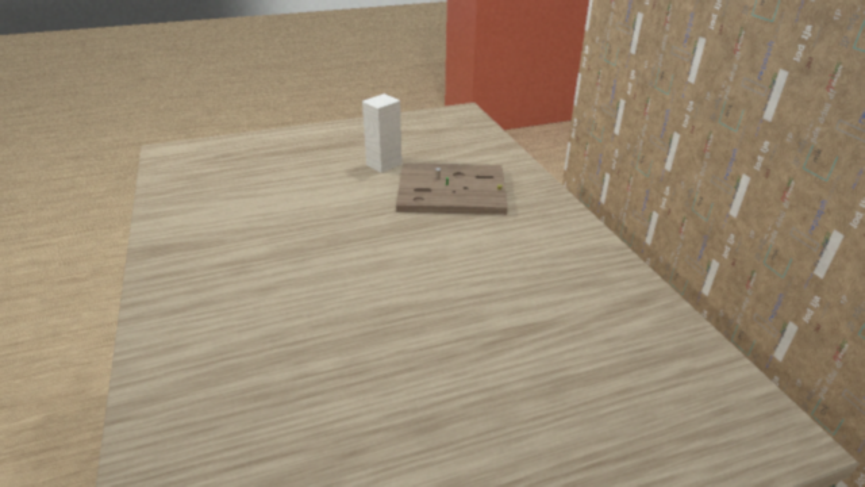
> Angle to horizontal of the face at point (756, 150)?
90°
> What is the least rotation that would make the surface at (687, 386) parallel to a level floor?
0°
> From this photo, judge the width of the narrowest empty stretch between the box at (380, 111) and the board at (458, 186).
0.7 inches
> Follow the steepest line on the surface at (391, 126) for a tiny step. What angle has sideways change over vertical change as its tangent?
0°
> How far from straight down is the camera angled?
55°
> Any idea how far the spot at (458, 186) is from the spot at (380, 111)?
7.9 inches
